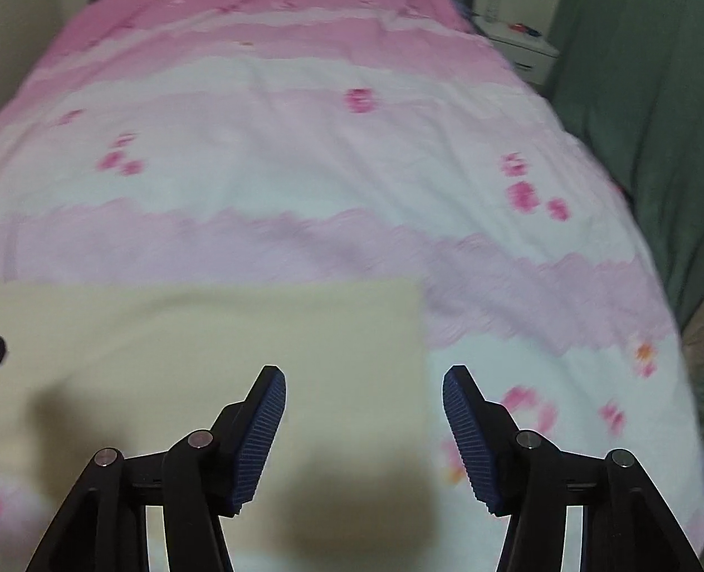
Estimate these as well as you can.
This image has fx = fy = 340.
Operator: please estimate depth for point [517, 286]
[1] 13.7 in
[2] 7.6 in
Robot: 1
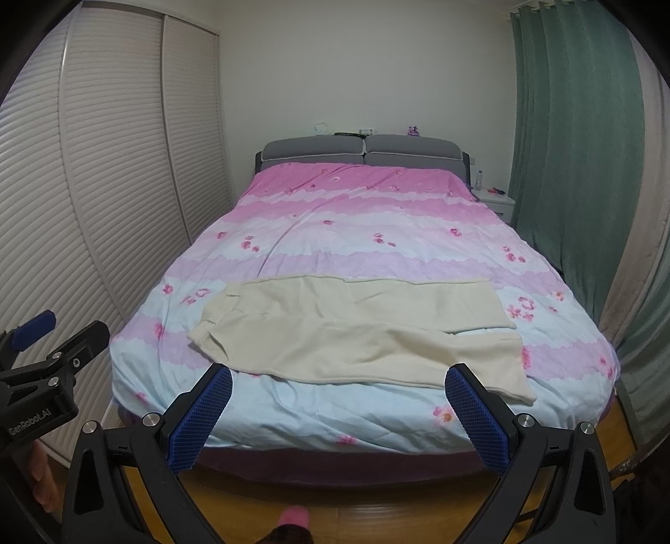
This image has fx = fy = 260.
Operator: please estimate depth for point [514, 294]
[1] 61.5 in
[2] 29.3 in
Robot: 2
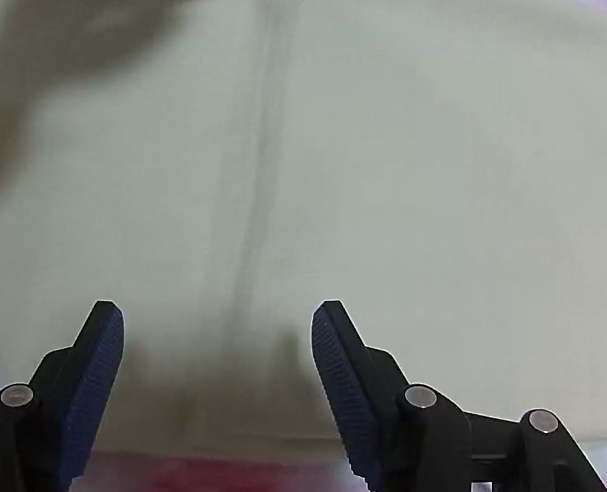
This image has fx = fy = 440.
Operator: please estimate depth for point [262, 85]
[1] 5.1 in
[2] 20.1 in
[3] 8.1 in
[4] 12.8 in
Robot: 3
